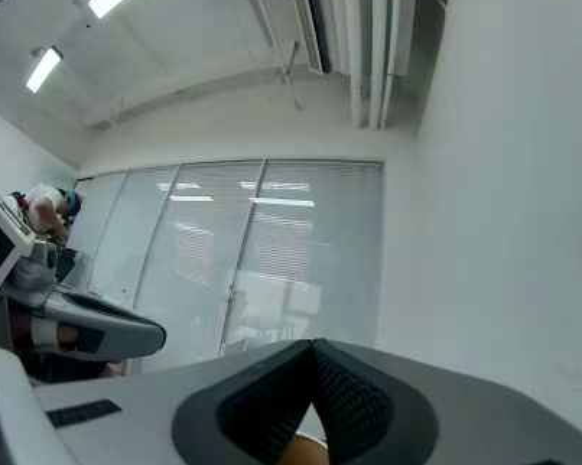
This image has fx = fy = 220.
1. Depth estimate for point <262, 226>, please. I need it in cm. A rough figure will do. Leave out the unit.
177
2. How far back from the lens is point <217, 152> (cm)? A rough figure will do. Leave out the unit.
219
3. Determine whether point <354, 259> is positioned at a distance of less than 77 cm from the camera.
No
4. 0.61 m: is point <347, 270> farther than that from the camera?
Yes
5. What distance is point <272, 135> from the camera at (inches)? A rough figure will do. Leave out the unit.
81
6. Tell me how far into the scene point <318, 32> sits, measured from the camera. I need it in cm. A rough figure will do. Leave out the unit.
121
